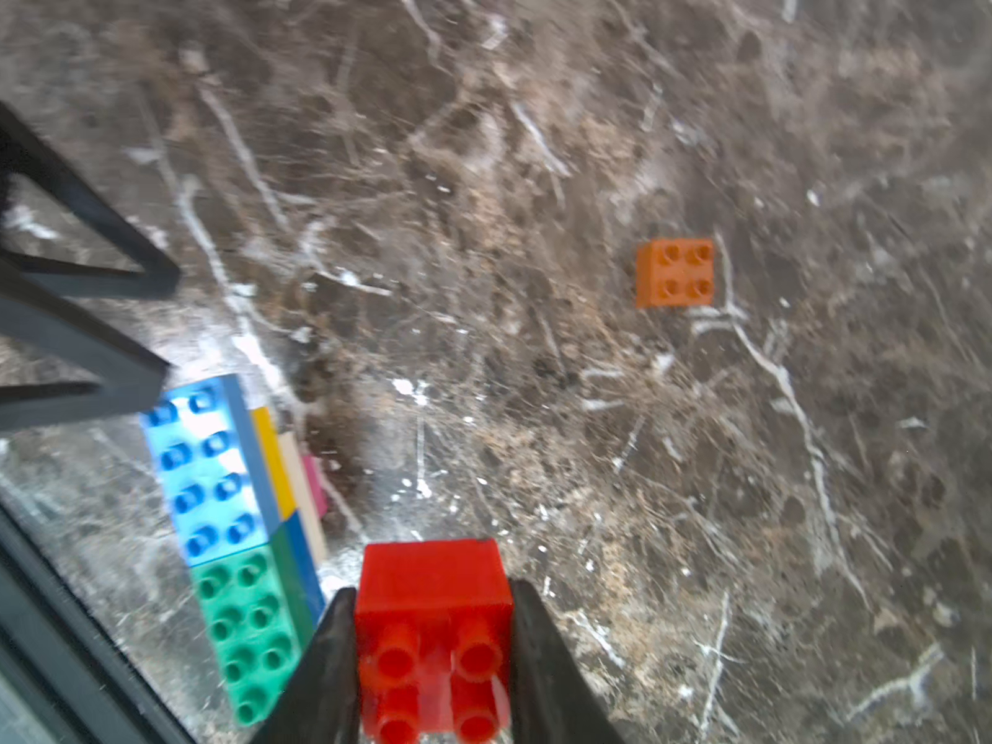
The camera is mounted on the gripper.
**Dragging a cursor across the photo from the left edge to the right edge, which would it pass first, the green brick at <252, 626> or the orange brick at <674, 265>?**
the green brick

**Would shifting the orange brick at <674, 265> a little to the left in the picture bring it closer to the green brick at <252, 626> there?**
yes

